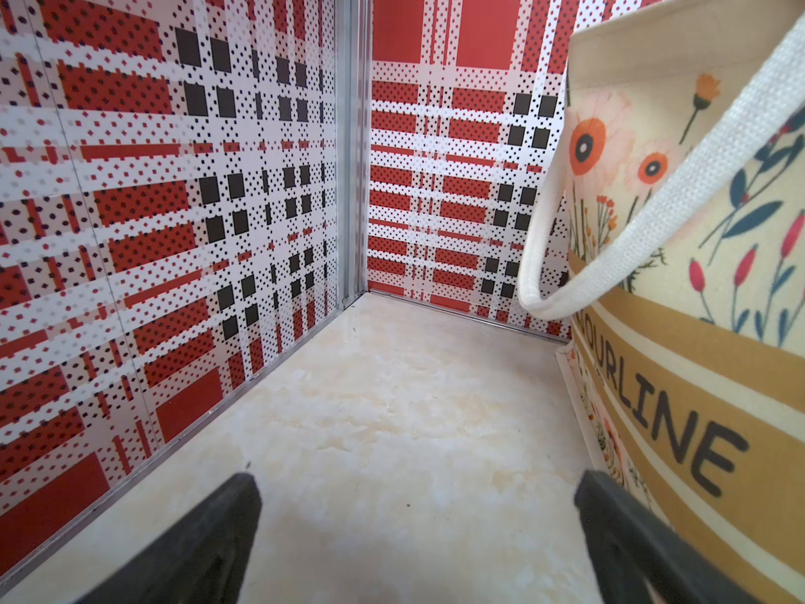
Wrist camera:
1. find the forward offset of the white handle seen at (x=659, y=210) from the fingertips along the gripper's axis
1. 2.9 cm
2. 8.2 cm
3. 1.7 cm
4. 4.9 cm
2
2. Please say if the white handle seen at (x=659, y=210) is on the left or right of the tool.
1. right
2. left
1
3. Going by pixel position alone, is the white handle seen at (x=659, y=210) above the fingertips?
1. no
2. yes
2
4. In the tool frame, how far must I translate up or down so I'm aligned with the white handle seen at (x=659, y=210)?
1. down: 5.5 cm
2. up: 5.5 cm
2
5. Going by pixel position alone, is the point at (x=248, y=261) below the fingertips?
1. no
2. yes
1
